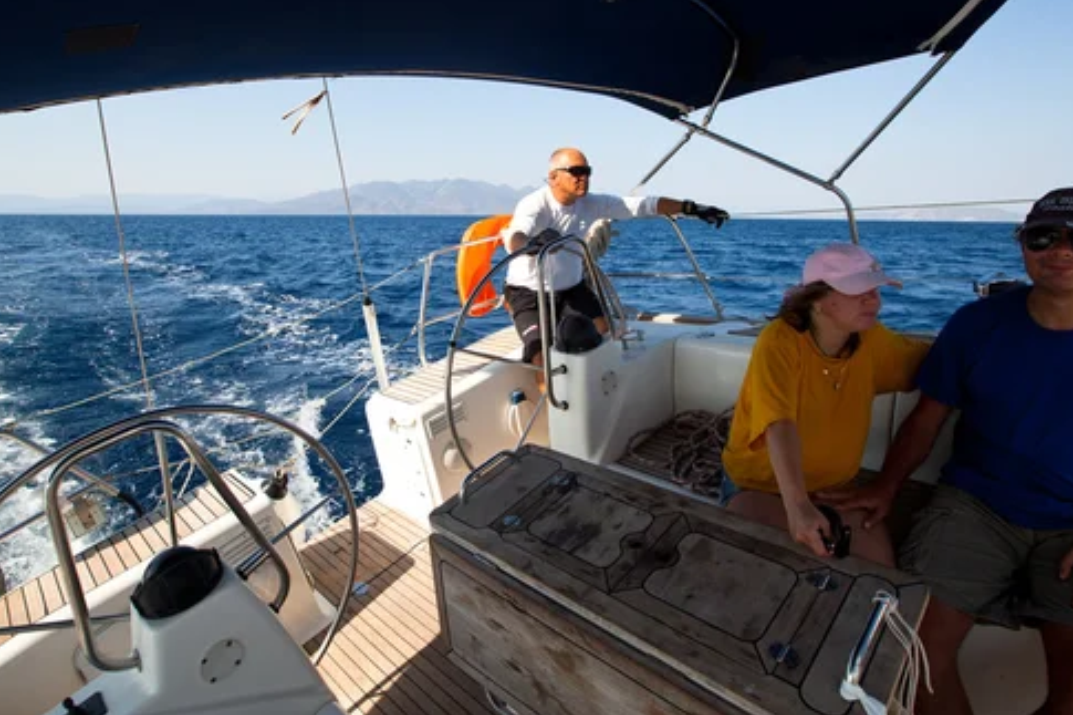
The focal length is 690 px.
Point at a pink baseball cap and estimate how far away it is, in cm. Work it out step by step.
Pixel: (846, 271)
Edges: (804, 264), (903, 284)
Span in pixels = √((903 - 804)² + (284 - 264)²) = 101 px
True span ≈ 21.1 cm
Depth = focal length · true span / span in pixels = 690 · 21.1 / 101 = 144.1 cm
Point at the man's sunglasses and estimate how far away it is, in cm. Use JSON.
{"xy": [1060, 233], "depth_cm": 132.1}
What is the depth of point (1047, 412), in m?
1.395
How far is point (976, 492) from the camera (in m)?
1.499
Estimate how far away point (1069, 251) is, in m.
1.319
